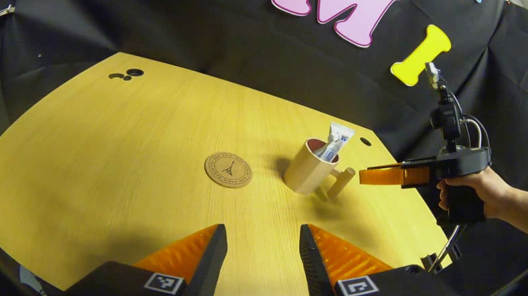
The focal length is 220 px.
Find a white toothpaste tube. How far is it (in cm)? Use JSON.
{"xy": [342, 132], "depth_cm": 35.1}
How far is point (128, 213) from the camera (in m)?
0.23
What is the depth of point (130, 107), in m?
0.40
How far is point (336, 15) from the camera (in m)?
0.53
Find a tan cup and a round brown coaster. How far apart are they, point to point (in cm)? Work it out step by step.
Tan cup: pixel (309, 169), depth ~ 38.4 cm
Round brown coaster: pixel (228, 169), depth ~ 38.0 cm
Offset in the image plane ~ 14.7 cm
Depth offset = 38.4 - 38.0 = 0.4 cm
Distance = sqrt(offset in the image plane**2 + depth offset**2) = sqrt(14.7**2 + 0.4**2) = 14.7 cm
